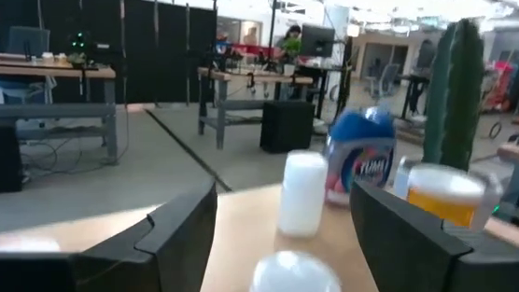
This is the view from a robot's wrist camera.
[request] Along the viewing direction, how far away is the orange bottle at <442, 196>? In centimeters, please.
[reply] 19.3
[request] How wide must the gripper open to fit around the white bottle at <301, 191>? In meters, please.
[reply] 0.033
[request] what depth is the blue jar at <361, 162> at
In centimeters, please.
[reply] 27.4
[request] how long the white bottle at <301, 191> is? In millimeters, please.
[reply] 68
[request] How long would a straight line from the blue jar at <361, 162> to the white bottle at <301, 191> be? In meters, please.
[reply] 0.079
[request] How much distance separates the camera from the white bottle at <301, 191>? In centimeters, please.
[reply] 22.6
